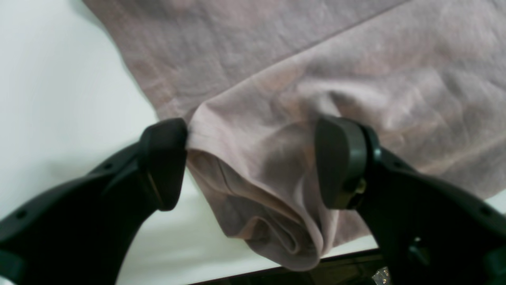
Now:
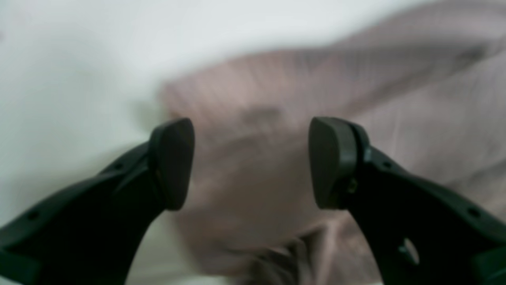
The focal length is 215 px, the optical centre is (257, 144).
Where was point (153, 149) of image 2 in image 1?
on the gripper
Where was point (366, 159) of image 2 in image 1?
on the gripper
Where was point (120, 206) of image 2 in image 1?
on the gripper
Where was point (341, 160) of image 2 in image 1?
on the gripper
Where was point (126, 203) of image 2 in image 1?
on the gripper
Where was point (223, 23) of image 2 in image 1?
out of view
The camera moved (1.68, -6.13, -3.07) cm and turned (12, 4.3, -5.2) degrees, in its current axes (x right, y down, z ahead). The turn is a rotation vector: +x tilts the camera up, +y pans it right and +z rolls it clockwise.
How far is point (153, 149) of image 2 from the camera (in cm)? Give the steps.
Match in image 1: it moves with the camera, so can't triangulate
Depth by eye ≈ 7.8 cm
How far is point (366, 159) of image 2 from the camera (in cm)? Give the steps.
Match in image 1: it moves with the camera, so can't triangulate
Depth by eye ≈ 7.4 cm
